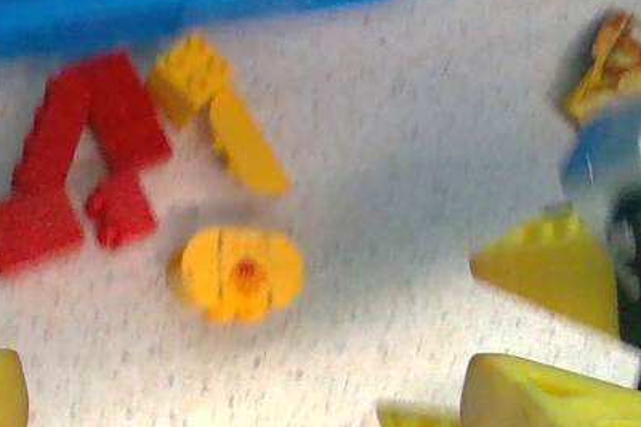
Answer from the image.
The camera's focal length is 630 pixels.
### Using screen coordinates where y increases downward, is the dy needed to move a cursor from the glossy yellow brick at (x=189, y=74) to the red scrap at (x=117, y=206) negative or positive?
positive

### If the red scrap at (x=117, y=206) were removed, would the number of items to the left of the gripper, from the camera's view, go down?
yes

